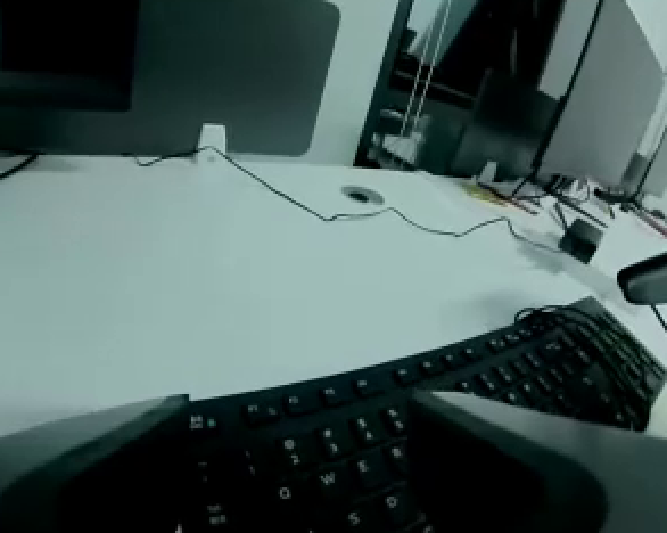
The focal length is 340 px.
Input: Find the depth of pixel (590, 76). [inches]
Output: 19.5 in.
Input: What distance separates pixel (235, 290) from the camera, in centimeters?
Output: 26.8 cm.
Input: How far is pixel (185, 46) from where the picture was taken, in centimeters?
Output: 35.1 cm.
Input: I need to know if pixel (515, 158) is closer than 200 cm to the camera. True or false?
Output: True.
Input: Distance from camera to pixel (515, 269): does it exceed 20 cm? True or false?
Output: True.
